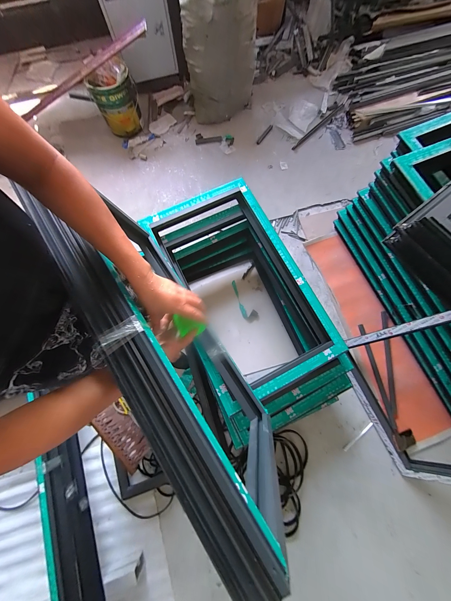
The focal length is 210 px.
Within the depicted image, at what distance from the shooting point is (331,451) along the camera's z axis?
1219mm

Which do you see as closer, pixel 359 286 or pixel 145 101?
pixel 359 286

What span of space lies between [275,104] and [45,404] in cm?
231.6

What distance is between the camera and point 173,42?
151.2 centimetres

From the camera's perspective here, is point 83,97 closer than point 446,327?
No

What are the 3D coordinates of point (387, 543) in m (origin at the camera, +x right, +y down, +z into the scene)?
(0.840, 1.261, 1.094)

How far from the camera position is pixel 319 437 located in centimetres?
118.5

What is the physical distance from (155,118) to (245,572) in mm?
2479

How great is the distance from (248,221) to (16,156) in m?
1.02

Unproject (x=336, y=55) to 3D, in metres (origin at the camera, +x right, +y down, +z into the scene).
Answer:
(0.967, -2.132, 1.832)

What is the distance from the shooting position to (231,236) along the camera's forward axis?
3.930 ft

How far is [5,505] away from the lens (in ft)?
3.62

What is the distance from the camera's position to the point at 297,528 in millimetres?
1087

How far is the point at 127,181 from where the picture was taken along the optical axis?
1.61 meters

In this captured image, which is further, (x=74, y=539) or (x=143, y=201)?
(x=143, y=201)

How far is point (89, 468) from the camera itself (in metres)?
1.16

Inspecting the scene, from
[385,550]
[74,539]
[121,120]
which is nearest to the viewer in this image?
[74,539]

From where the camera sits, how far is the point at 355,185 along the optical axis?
1.51 meters

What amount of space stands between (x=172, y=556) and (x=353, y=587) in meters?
0.90

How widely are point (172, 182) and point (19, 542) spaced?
7.431 feet

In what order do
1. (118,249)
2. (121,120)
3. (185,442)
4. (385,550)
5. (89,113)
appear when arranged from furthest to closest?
(89,113)
(121,120)
(385,550)
(118,249)
(185,442)

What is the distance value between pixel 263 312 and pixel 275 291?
168 millimetres

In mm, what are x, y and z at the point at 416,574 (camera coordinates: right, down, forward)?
(930, 1336, 1026)
